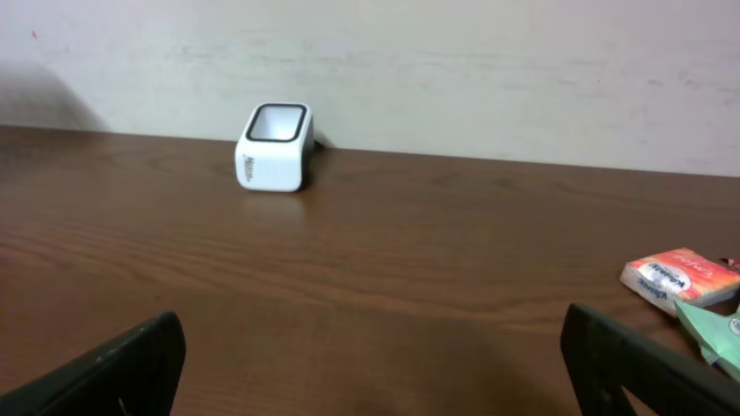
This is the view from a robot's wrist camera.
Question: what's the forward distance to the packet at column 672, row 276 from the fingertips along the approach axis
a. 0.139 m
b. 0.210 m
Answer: b

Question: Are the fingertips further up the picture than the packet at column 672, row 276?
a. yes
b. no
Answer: b

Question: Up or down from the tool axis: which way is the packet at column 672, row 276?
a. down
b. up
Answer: a

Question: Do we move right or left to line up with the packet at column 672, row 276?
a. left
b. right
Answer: b

